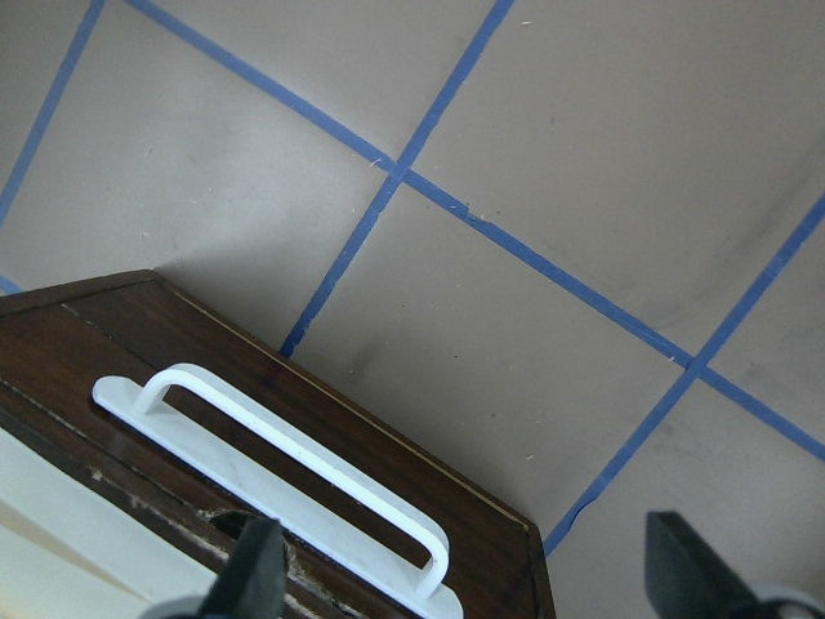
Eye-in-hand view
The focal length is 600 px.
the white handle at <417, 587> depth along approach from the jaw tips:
11.8cm
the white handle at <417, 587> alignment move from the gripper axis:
Left: 1.2cm and down: 8.5cm
